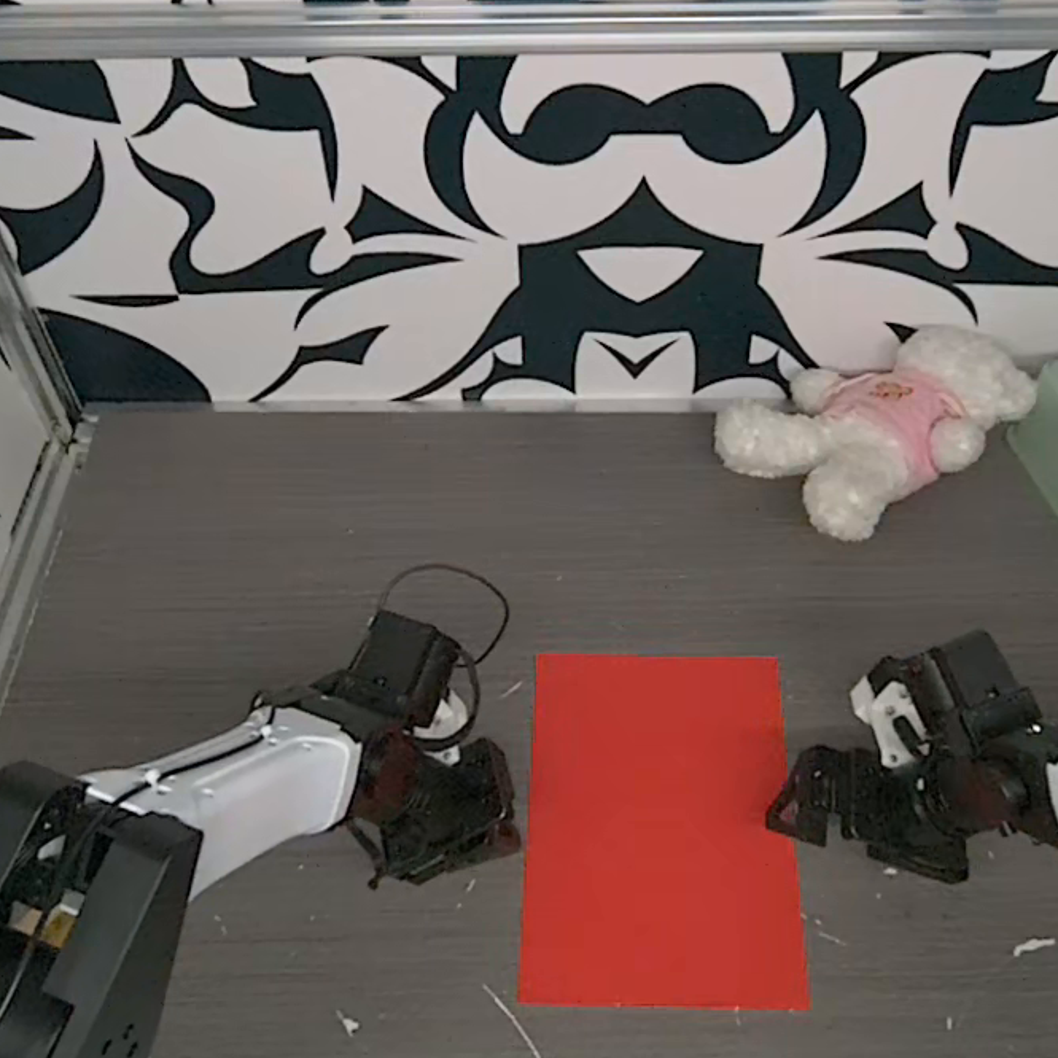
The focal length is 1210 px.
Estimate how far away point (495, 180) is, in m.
1.068
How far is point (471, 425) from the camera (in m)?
1.247
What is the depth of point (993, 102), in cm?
101.7
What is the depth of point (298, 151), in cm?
103.8
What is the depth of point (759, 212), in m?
1.094
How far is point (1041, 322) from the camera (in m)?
1.188
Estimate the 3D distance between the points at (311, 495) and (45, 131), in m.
0.401
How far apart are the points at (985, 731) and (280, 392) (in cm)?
80.1
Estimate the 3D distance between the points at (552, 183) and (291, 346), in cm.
32.3
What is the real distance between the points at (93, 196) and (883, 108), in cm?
69.4
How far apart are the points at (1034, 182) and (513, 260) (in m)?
0.476
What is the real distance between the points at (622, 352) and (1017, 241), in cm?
38.7
